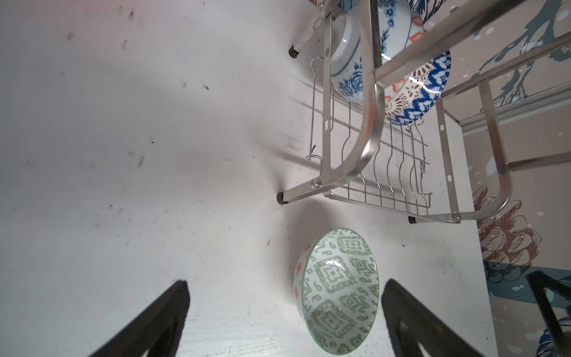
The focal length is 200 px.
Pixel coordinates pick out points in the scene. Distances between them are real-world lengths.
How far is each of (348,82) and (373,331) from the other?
343 millimetres

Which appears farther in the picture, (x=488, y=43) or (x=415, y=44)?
(x=488, y=43)

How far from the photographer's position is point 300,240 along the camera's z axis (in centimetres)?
27.3

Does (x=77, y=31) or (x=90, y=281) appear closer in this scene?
(x=90, y=281)

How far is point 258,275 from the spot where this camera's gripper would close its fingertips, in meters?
0.154

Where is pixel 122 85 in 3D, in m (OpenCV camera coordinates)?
(-0.162, -0.082, 0.200)

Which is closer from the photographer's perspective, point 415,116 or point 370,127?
point 370,127

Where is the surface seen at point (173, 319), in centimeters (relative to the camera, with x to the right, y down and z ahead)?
(-4.5, 5.5, 8.2)

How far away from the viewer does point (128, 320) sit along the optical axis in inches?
6.68

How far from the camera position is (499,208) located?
1.005ft

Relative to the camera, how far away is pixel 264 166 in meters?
0.265

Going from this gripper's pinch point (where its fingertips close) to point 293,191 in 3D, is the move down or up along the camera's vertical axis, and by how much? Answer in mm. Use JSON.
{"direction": "up", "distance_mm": 32}

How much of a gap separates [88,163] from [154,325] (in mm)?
174

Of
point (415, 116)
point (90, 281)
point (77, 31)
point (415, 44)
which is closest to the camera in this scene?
point (415, 44)

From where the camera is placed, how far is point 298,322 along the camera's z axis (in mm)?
248

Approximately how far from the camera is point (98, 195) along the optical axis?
17.5 centimetres

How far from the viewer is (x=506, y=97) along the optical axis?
604 mm

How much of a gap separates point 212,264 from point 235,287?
35 millimetres

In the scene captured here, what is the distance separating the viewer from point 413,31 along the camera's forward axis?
0.221m

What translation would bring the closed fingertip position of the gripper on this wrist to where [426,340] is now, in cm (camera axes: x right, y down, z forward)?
(4.8, 0.1, -2.8)

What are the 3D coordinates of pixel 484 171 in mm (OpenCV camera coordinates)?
(658, -6, 659)

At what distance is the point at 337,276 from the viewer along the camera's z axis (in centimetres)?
27.9

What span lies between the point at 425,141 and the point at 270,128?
0.457m

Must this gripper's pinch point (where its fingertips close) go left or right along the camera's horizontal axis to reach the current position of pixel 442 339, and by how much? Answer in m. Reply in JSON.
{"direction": "right", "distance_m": 0.050}

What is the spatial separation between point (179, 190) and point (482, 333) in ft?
2.388

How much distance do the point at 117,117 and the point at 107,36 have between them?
0.081 metres

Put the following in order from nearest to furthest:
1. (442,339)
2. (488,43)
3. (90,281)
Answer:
1. (442,339)
2. (90,281)
3. (488,43)
